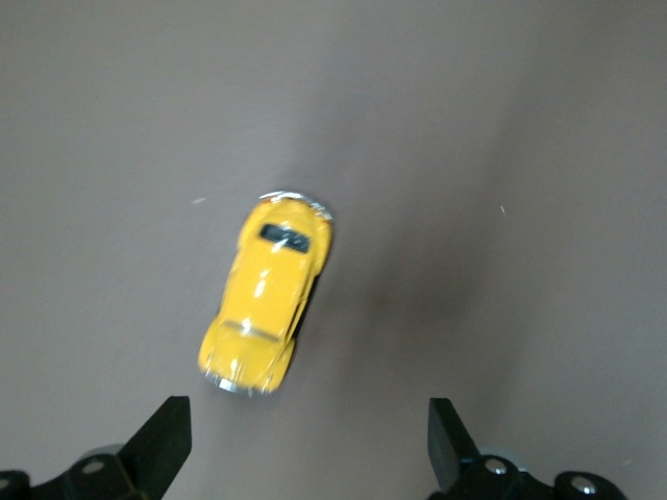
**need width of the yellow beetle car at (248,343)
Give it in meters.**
0.042 m

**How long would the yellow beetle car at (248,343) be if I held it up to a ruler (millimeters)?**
111 mm

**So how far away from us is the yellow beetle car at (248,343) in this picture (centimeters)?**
19.9 cm

